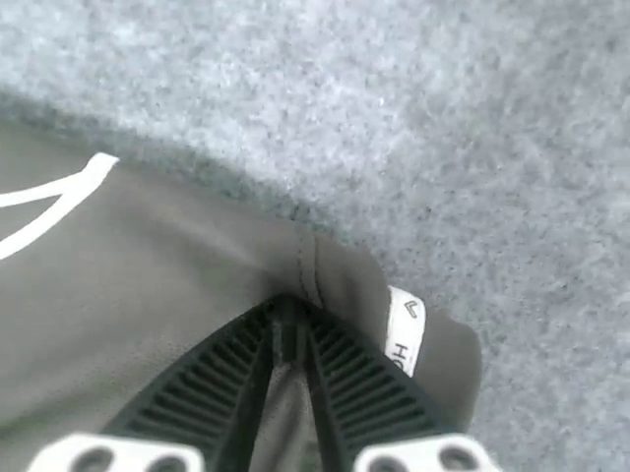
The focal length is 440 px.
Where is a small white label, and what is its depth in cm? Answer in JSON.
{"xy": [402, 329], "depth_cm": 12.6}
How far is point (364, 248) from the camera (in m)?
0.12
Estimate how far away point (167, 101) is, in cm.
11.3
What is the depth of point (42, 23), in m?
0.11
